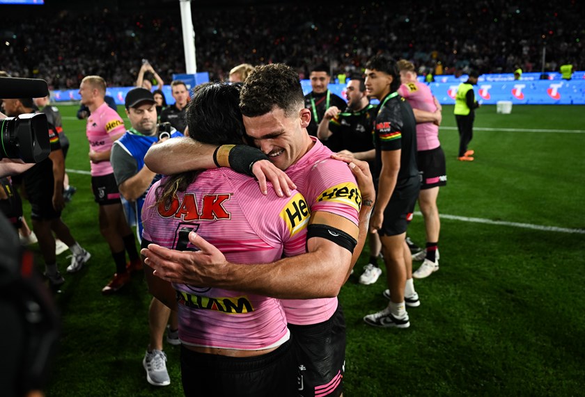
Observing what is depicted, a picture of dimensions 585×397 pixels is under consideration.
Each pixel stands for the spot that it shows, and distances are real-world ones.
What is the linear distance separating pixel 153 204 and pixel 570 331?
134 inches

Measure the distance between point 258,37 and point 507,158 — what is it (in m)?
30.2

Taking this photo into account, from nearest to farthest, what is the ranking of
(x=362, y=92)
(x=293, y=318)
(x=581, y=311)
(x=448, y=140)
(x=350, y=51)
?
(x=293, y=318)
(x=581, y=311)
(x=362, y=92)
(x=448, y=140)
(x=350, y=51)

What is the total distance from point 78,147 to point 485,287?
12.1 m

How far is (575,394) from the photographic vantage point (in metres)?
2.72

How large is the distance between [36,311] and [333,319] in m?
1.68

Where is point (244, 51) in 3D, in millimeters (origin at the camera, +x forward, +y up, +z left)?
(35469, 12316, 4057)

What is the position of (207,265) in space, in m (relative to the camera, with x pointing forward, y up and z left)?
(1.27, -0.20, 0.25)

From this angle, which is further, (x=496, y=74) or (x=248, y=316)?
(x=496, y=74)

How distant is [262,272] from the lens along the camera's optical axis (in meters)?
1.30

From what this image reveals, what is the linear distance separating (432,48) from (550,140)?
21.0 m

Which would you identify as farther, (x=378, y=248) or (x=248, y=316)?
(x=378, y=248)

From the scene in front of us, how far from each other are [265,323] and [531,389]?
7.39 feet

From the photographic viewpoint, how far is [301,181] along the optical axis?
179 centimetres

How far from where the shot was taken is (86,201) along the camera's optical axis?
300 inches

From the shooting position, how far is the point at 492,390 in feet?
9.23

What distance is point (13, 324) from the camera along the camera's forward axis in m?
0.47

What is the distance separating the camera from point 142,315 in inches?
155

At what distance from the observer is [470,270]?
14.6ft

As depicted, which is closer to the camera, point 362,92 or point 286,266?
point 286,266

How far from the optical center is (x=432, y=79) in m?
21.1

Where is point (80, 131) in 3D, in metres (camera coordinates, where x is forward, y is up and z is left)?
(15.53, 2.48, 7.78)

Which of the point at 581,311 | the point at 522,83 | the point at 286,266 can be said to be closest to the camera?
the point at 286,266
